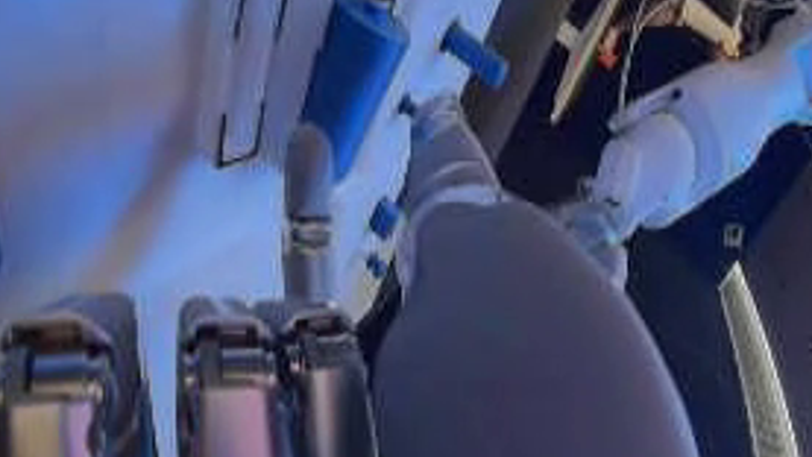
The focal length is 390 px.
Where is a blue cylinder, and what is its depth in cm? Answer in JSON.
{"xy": [353, 71], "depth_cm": 13.6}
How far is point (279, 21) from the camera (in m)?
0.119
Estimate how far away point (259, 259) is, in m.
0.210
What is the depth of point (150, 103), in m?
0.106
